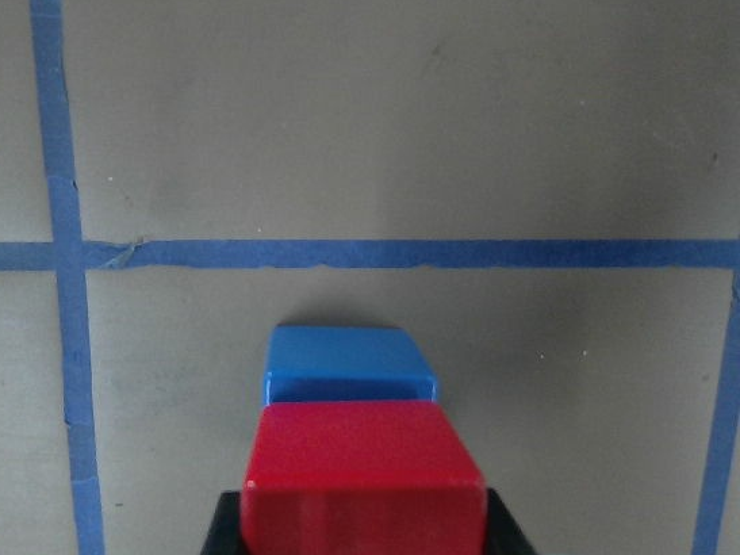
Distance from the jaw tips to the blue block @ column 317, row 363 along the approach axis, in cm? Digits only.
2.9
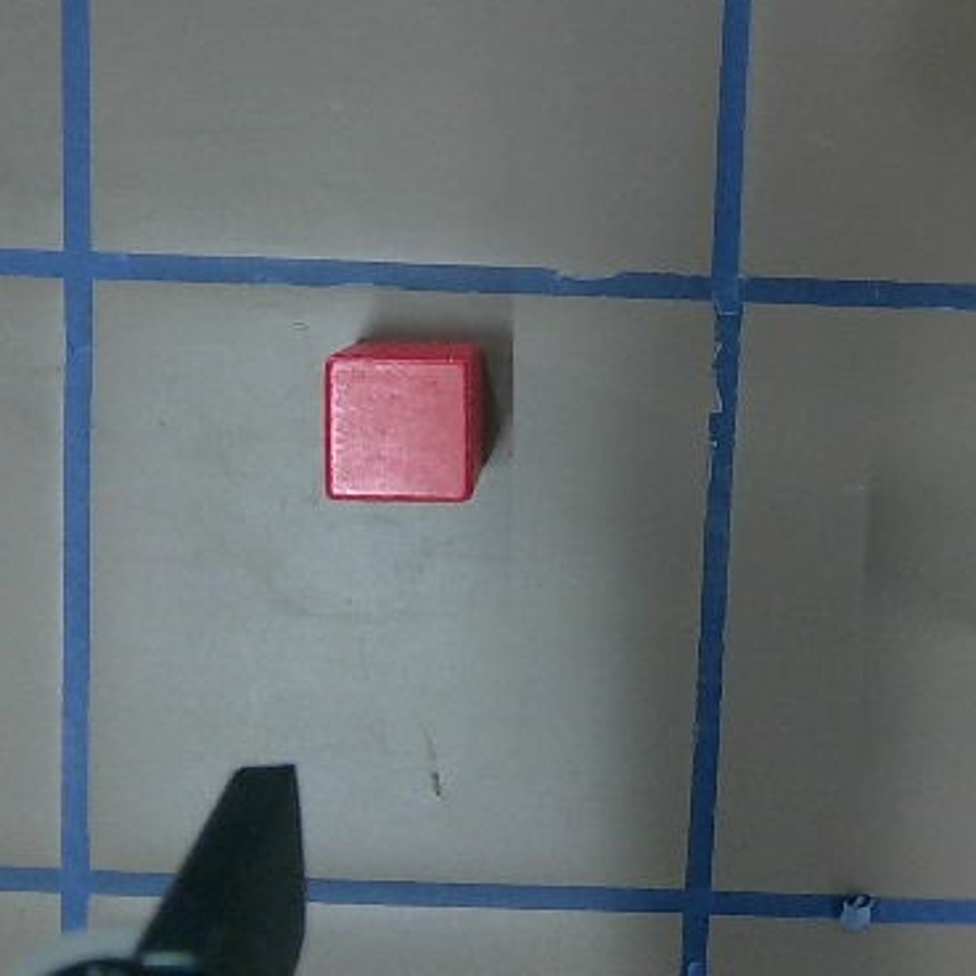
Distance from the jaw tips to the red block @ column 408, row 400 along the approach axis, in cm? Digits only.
24.9
